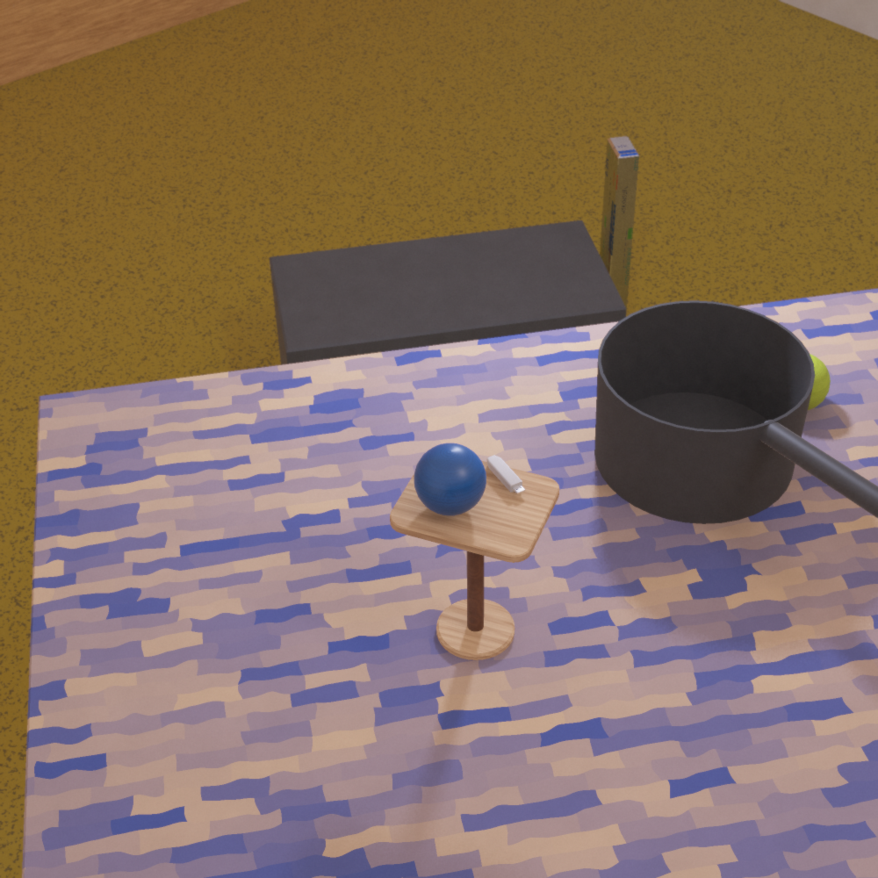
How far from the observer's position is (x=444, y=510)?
1.107 meters

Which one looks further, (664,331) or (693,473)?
(664,331)

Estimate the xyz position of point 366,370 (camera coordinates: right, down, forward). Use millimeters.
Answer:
(-77, -72, 1527)

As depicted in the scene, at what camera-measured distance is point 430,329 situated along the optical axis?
8.441ft

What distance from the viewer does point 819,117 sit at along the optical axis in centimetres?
386.2

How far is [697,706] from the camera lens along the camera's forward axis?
1.179m

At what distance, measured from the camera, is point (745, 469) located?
1300 millimetres

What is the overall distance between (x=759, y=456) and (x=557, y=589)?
21.9 cm

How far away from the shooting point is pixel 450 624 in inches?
48.86

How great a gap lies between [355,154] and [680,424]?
246.7 centimetres

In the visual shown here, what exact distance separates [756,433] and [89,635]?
0.611 m

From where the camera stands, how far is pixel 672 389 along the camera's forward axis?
1.480 m

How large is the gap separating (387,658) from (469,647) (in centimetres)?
7.0

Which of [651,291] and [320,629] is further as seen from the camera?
[651,291]

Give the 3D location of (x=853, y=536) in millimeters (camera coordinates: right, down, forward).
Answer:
(382, 90, 1325)

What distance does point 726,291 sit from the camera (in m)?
3.255

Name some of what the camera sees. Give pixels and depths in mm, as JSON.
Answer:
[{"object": "plug", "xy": [505, 474], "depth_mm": 1155}]

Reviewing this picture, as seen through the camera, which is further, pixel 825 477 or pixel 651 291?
pixel 651 291
